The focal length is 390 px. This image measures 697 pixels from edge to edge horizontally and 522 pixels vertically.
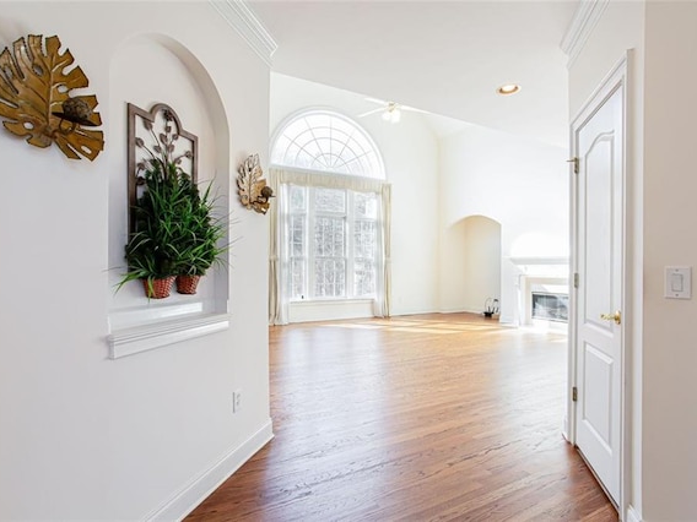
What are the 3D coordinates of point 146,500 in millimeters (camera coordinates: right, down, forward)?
(-818, 970, 1569)

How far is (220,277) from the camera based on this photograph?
210 cm

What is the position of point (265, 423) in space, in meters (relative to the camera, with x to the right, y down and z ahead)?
(-0.53, 1.04, 2.50)

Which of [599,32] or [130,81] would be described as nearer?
[130,81]

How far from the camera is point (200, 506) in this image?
1.83 m

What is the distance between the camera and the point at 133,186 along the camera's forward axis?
160 centimetres

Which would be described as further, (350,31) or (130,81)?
(350,31)

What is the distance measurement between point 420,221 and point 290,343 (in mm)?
4659

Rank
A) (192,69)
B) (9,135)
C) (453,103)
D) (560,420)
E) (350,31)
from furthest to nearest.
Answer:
1. (453,103)
2. (560,420)
3. (350,31)
4. (192,69)
5. (9,135)

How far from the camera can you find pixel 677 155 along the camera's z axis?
1.50 m

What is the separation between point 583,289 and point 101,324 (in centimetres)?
243

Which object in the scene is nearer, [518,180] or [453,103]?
[453,103]

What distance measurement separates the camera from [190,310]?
6.35 ft

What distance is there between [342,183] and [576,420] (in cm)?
616

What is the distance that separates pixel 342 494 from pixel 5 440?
1.43m

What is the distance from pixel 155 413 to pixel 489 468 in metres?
1.78

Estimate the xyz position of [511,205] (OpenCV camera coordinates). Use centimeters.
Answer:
(317, -109, 765)

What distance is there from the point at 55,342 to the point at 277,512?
1.24 m

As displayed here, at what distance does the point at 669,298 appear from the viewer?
4.97 feet

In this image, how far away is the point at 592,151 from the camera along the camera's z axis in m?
2.15

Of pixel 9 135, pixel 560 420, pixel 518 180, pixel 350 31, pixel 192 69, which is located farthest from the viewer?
pixel 518 180

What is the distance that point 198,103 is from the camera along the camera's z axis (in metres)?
2.00

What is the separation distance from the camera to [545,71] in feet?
9.46
